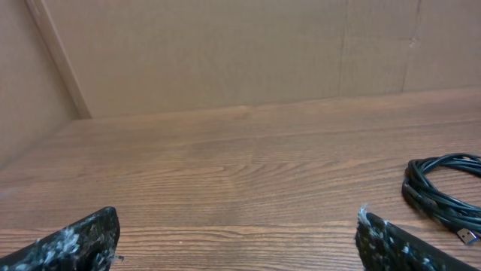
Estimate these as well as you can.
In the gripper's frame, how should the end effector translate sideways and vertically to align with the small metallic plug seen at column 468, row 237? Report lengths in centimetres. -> right: 22.9 centimetres; down: 12.7 centimetres
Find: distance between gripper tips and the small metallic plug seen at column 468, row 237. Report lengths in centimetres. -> 28.2 centimetres
